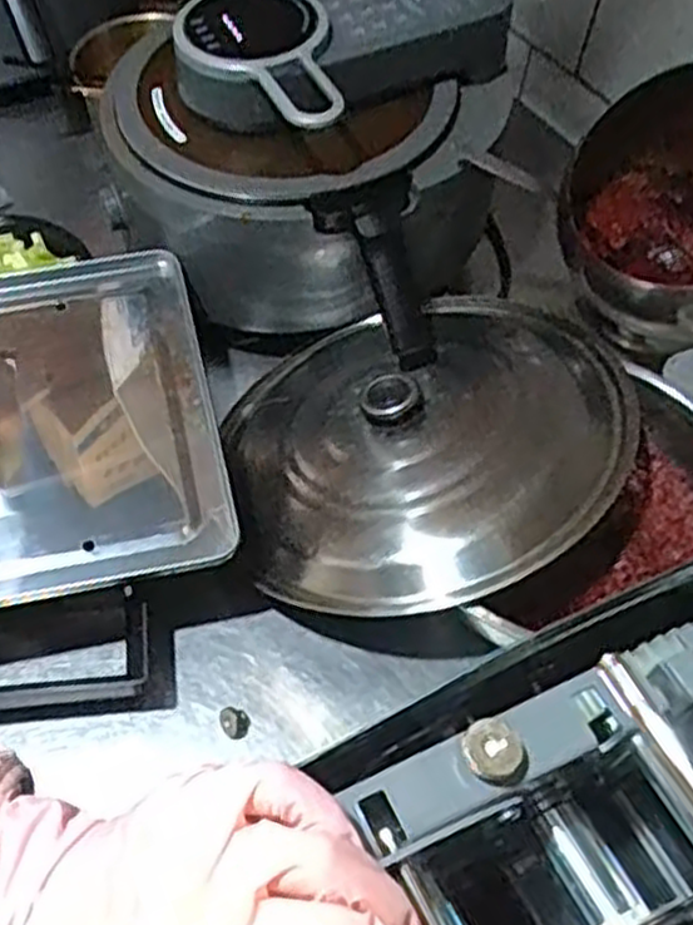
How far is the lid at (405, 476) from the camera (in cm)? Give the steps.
Opposite edges: (220, 435), (641, 435)
True size ≈ 30.6 cm
Size in pixels = 641 − 220 = 421 px
Focal length ≈ 920 px
Distance from the camera = focal length × true size ÷ size in pixels = 920 × 30.6 ÷ 421 = 66.9 cm
